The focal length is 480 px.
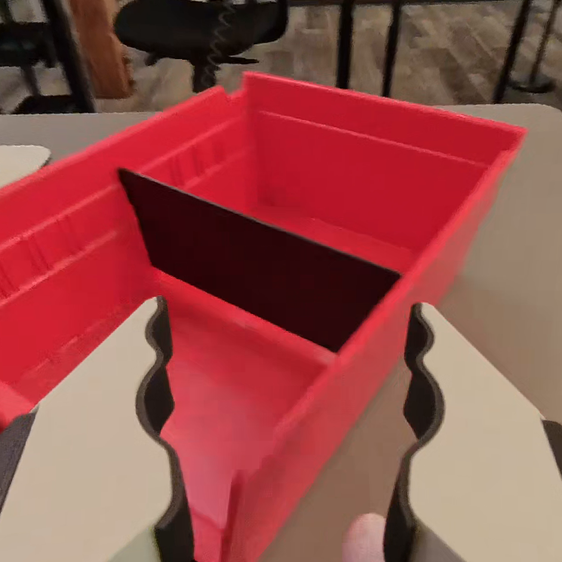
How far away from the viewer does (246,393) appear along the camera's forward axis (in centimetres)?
27.5

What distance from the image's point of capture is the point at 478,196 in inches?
9.86

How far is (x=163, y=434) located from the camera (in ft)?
0.838

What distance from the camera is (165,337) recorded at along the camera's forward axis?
125 millimetres

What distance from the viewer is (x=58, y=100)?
8.048ft

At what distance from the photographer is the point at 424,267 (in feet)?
0.692

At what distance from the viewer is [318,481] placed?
23.2 cm

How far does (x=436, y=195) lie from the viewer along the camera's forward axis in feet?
1.134

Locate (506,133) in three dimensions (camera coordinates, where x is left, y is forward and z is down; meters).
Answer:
(-0.136, 0.303, -0.085)

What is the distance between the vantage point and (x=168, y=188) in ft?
0.952
